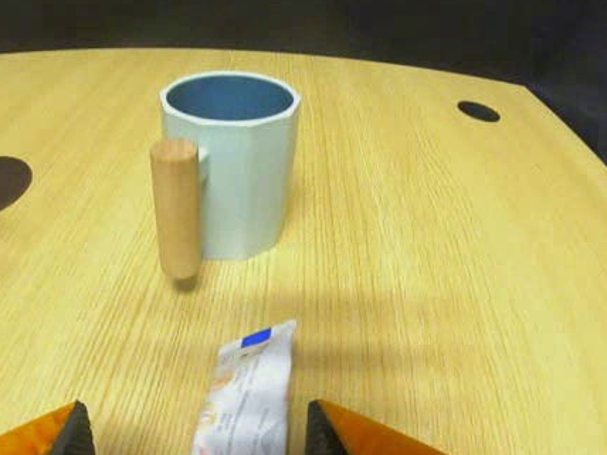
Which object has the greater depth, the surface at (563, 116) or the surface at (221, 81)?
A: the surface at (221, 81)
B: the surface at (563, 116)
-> B
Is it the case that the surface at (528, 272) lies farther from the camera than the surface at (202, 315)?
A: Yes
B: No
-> A
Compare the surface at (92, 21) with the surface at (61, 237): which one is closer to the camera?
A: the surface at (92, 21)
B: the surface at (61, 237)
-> B
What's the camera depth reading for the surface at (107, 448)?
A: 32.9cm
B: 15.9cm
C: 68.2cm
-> B
